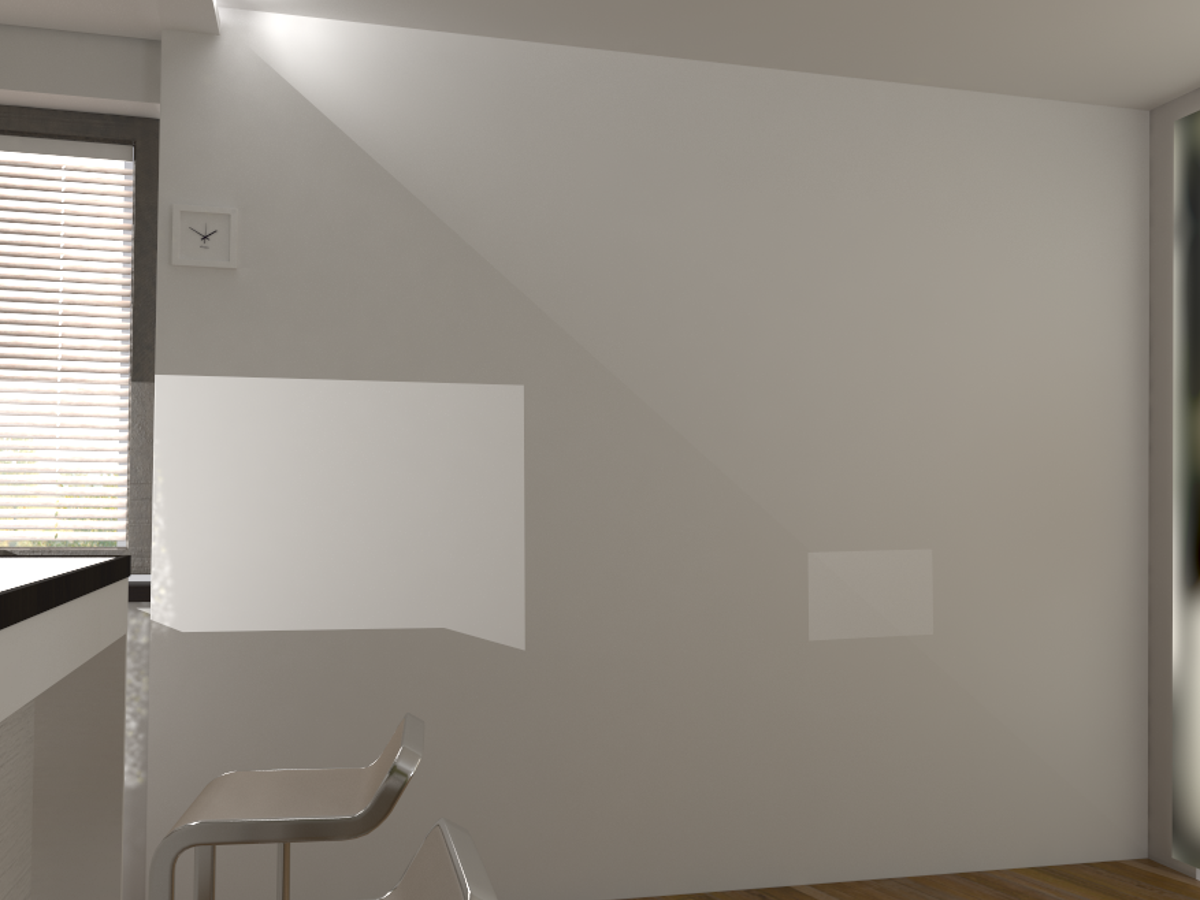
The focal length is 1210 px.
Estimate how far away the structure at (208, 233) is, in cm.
360.2
